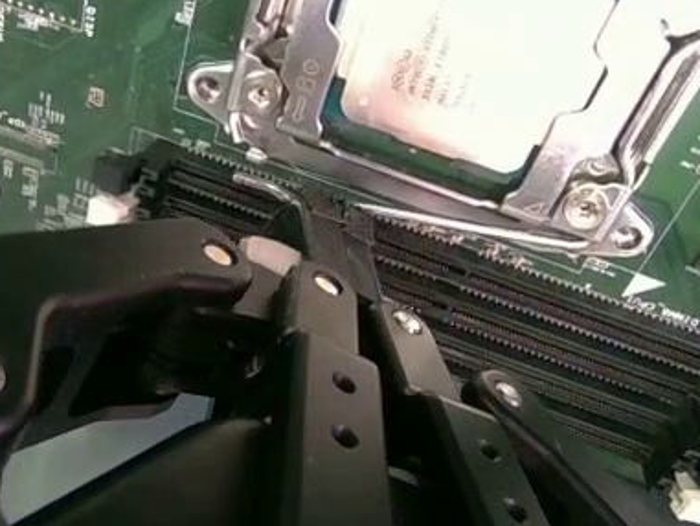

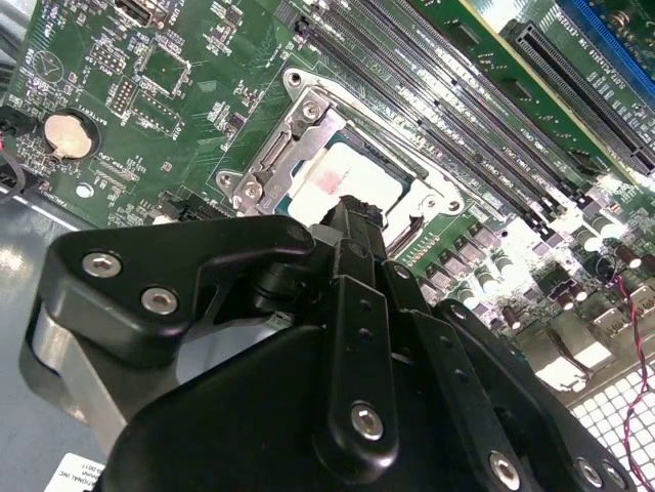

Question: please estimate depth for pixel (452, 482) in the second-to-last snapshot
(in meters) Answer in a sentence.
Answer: The depth of pixel (452, 482) in the second-to-last snapshot is 0.090 metres.

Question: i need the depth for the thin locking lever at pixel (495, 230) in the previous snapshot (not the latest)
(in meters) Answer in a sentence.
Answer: Seen from the camera, the thin locking lever at pixel (495, 230) in the previous snapshot (not the latest) lies at a depth of 0.161 metres.

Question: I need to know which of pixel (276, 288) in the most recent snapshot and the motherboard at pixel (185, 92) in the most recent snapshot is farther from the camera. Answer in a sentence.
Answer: Of pixel (276, 288) in the most recent snapshot and the motherboard at pixel (185, 92) in the most recent snapshot, the one farther from the camera is the motherboard at pixel (185, 92) in the most recent snapshot.

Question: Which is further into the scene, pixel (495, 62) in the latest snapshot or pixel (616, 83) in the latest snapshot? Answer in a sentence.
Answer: Seen from the camera, of pixel (495, 62) in the latest snapshot and pixel (616, 83) in the latest snapshot the further one is pixel (616, 83) in the latest snapshot.

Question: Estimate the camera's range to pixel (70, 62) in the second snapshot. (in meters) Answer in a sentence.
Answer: The estimated depth of pixel (70, 62) in the second snapshot from the camera is 0.166 metres.

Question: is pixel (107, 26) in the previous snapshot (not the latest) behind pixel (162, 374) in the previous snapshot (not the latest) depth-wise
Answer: Yep

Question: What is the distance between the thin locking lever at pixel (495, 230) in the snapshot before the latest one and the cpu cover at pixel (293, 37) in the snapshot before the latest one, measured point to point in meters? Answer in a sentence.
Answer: distance from the thin locking lever at pixel (495, 230) in the snapshot before the latest one to the cpu cover at pixel (293, 37) in the snapshot before the latest one is roughly 0.059 metres

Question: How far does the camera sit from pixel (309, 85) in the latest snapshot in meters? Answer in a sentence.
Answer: Along the camera's viewing axis, pixel (309, 85) in the latest snapshot is 0.167 metres out.

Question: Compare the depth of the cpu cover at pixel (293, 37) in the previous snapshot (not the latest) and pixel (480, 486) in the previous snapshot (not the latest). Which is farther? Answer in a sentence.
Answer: For the cpu cover at pixel (293, 37) in the previous snapshot (not the latest) versus pixel (480, 486) in the previous snapshot (not the latest), the deeper object is the cpu cover at pixel (293, 37) in the previous snapshot (not the latest).

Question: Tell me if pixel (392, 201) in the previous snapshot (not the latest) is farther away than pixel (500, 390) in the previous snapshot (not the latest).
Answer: Yep

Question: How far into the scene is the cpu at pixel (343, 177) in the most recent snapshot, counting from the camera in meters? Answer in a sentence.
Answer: Measured from the camera, the cpu at pixel (343, 177) in the most recent snapshot is 0.181 metres away.

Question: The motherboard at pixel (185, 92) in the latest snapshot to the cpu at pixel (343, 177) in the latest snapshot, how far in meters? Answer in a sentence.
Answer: Taking depth into account, the motherboard at pixel (185, 92) in the latest snapshot and the cpu at pixel (343, 177) in the latest snapshot are 0.076 metres apart.

